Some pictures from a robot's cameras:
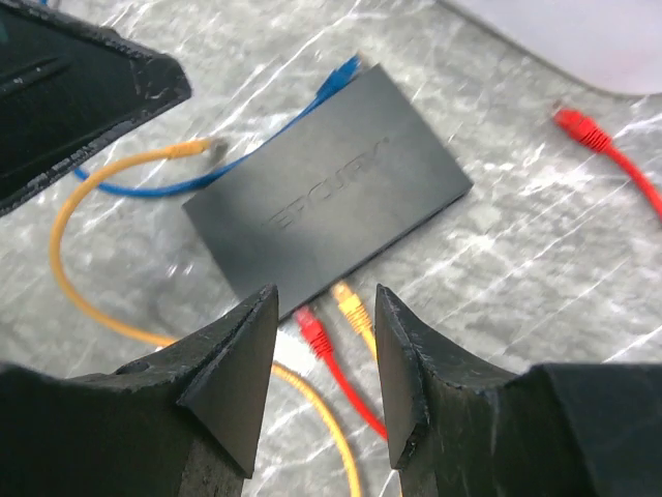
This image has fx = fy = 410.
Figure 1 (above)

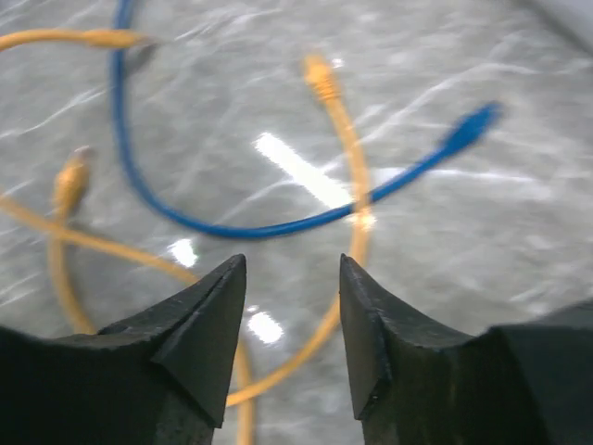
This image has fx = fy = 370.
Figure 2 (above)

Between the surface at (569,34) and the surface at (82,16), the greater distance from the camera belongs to the surface at (82,16).
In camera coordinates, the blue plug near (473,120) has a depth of 215 mm.
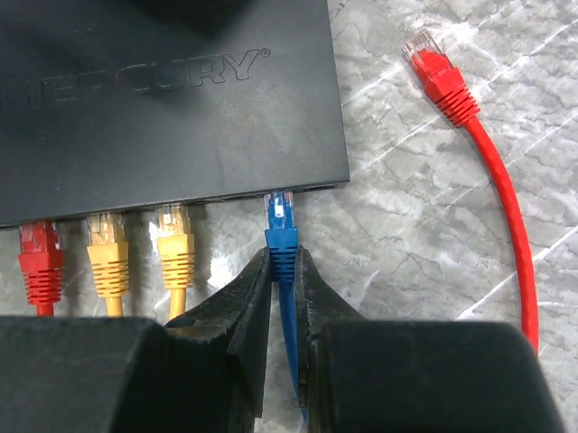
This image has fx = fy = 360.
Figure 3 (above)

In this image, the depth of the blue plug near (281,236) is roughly 144 mm.
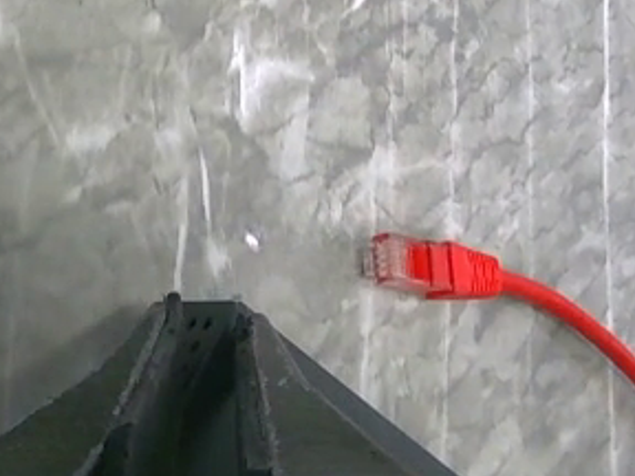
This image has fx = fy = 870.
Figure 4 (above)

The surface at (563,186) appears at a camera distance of 267 mm.
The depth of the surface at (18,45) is 155 mm.
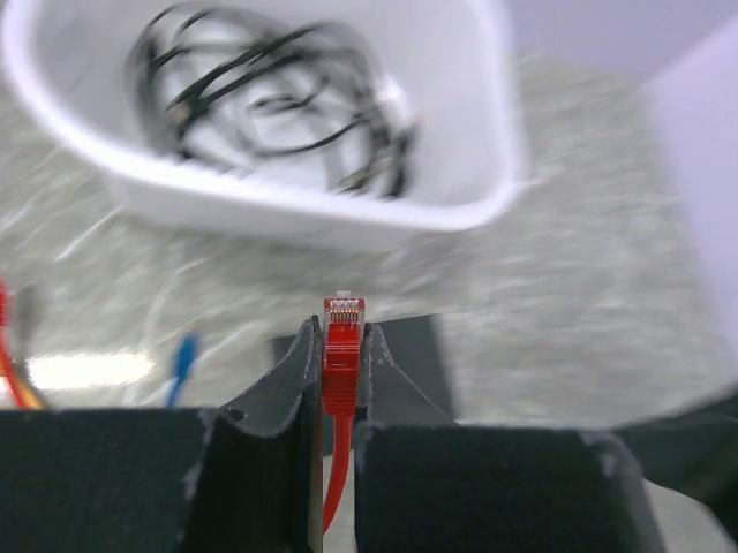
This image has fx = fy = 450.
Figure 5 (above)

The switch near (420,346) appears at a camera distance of 422 mm.
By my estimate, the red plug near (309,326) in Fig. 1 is 253 mm from the camera.
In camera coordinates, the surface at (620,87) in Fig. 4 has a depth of 293 mm.
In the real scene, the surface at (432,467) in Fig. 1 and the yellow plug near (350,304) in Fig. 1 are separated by 185 mm, point to point.
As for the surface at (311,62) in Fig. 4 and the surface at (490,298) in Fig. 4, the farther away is the surface at (490,298) in Fig. 4.
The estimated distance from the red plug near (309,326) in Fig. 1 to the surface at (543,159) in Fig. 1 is 184 mm.
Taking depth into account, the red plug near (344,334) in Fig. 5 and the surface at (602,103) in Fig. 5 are 760 mm apart.
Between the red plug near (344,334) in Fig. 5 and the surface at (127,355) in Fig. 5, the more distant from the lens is the surface at (127,355) in Fig. 5.
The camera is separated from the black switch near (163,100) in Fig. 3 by 138 mm.
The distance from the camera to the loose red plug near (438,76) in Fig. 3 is 150 mm.
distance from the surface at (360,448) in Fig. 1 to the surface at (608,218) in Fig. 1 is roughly 211 mm
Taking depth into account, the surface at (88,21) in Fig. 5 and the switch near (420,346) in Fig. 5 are 378 mm apart.
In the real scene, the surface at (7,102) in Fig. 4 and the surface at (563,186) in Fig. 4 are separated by 173 mm, point to point.
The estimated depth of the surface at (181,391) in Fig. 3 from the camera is 48 mm.
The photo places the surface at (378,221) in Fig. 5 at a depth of 300 mm.
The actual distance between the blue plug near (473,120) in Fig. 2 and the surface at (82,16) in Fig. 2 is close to 290 mm.
